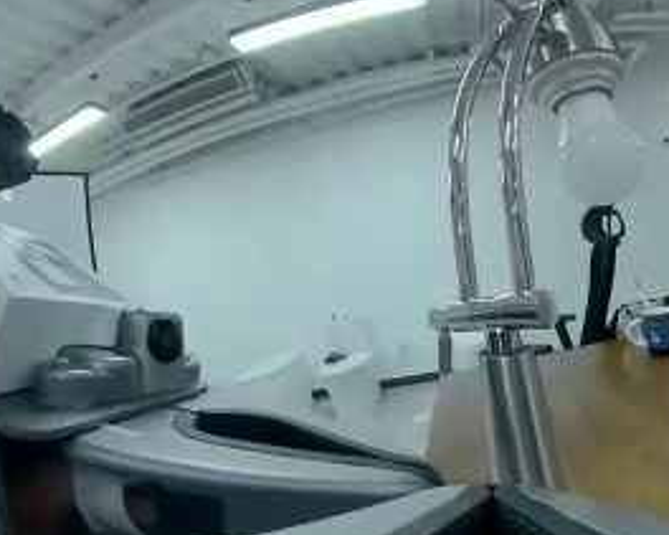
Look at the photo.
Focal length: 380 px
Query: From this vantage point, how far off is the point at (196,90), in metres? Answer in JSON.
Result: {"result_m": 2.83}
Query: Can you tell if the point at (388,371) is closer to the camera than the point at (153,300)? Answer in JSON.
Result: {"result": true}
Query: How do the point at (178,259) and the point at (277,6) compare, which is closer to the camera? Answer in JSON.
Result: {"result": "point at (277,6)"}
Query: Which is farther out, the point at (221,318) or the point at (667,19)? Answer in JSON.
Result: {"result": "point at (221,318)"}
Query: Tell me the distance between the point at (221,318) and the point at (277,6). Use metres. Answer in JSON.
Result: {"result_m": 2.45}
